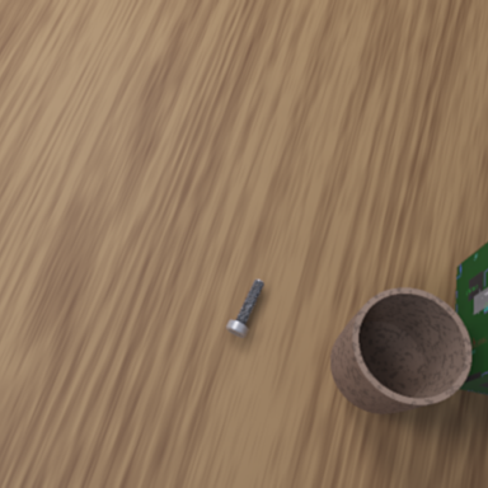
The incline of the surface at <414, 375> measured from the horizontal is 0°.
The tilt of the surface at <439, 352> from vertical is 2°.
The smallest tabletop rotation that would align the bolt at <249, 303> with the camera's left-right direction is 65°.
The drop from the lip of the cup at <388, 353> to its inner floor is 1.8 inches.
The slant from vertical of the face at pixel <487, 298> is 2°.
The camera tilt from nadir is 22°.
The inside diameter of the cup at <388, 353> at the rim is 1.8 inches.
